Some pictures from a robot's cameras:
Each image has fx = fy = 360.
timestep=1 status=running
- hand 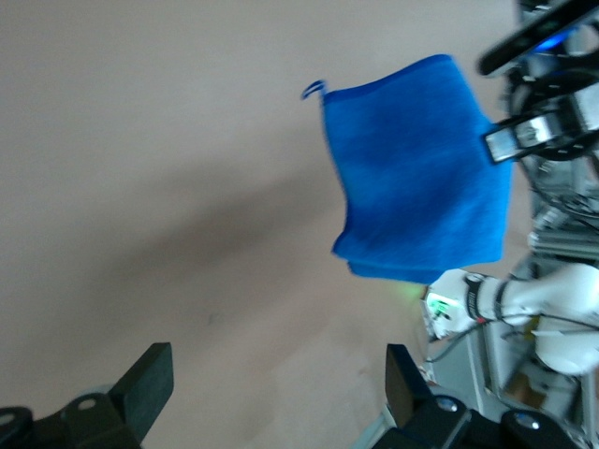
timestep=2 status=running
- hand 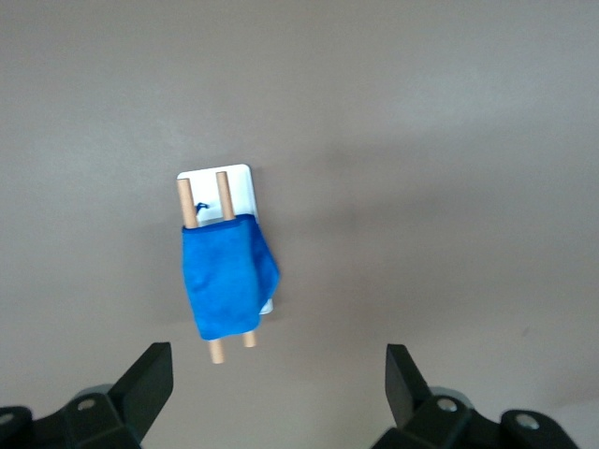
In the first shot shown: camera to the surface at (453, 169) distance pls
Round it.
Around 31 cm
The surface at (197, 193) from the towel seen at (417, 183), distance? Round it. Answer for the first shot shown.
Around 41 cm
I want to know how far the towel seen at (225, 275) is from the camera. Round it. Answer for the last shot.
Around 45 cm
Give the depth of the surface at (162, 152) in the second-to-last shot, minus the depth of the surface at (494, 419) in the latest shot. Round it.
-10 cm
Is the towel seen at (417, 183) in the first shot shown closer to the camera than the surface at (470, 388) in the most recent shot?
Yes
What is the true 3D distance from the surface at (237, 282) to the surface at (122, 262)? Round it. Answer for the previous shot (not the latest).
Around 21 cm
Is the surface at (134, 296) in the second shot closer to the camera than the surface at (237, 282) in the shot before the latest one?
Yes
